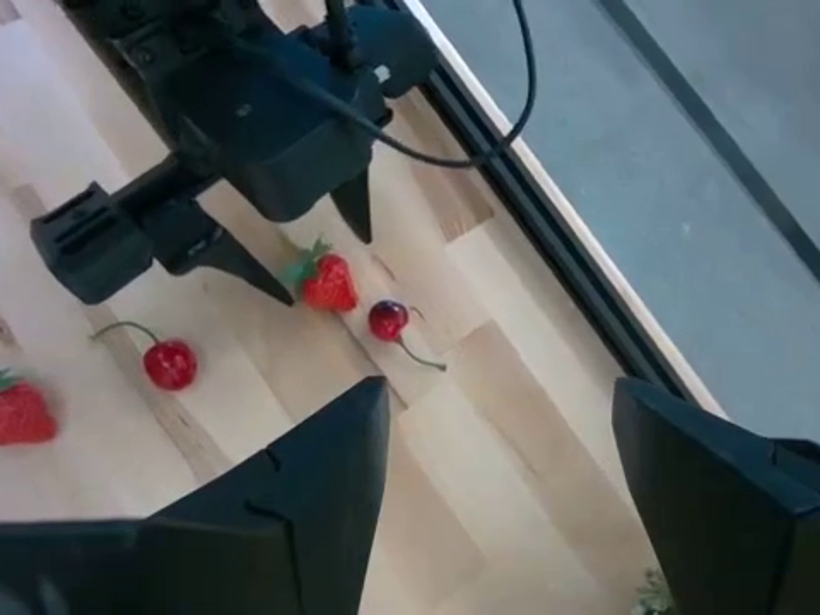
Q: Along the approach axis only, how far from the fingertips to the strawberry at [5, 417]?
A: Approximately 119 millimeters.
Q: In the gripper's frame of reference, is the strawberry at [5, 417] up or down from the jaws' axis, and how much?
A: 79 millimeters down.
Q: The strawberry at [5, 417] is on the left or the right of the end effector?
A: Left.
